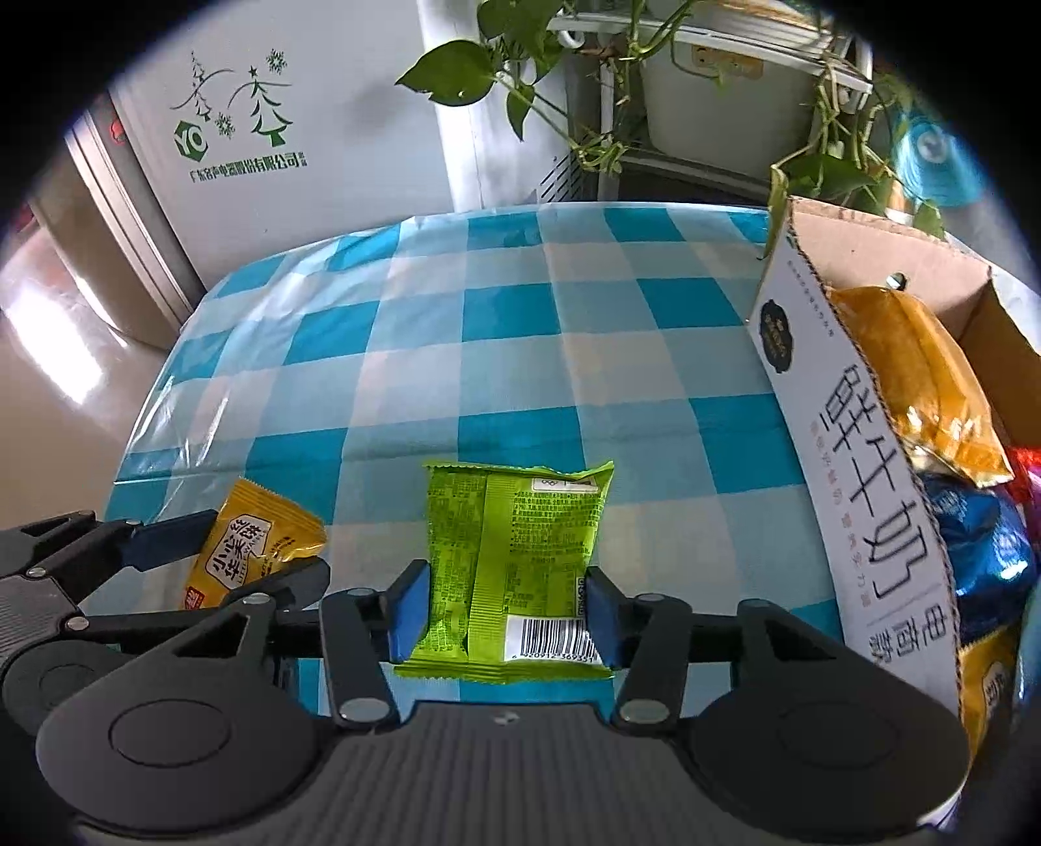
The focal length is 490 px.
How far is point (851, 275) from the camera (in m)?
0.205
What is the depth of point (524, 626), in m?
0.133
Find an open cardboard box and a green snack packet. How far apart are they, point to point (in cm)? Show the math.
Open cardboard box: at (846, 417), depth: about 15.3 cm
Green snack packet: at (521, 515), depth: about 14.5 cm
Gap across the image: about 13.0 cm
Depth gap = 15.3 - 14.5 = 0.8 cm
Straight-line distance = sqrt(gap across the image^2 + depth gap^2) = sqrt(13.0^2 + 0.8^2) = 13.0 cm
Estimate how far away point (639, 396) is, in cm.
23.2
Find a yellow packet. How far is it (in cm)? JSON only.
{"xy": [254, 554], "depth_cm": 17.7}
